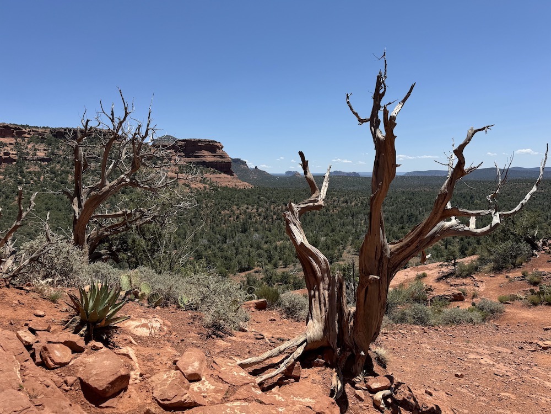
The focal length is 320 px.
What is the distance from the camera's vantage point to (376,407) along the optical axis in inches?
158

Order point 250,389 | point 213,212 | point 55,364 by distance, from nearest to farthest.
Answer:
point 55,364
point 250,389
point 213,212

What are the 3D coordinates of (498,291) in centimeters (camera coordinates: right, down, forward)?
(886, 336, 1278)

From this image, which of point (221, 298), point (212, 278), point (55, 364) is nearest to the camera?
point (55, 364)

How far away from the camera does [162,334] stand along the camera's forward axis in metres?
4.34

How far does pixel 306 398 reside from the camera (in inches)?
143

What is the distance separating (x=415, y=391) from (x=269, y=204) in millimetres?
41762

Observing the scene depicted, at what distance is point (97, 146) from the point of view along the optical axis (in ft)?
28.6

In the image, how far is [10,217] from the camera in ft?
67.3

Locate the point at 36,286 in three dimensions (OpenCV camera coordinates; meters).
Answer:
(-3.41, 1.13, 4.59)

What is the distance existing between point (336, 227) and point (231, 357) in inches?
1218

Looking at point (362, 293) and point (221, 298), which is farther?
point (221, 298)

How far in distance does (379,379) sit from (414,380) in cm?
115

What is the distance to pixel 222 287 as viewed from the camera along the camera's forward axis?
6.57m

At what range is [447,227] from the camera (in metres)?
4.54

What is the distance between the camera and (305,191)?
178ft

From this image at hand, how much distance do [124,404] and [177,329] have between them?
209 cm

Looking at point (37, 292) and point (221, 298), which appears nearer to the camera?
point (37, 292)

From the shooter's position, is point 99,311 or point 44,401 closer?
point 44,401

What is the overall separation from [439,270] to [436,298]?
672cm

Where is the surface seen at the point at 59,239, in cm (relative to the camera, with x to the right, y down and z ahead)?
(-427, 64, 635)

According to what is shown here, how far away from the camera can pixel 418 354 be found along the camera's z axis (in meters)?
6.73

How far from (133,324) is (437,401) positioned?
14.3ft
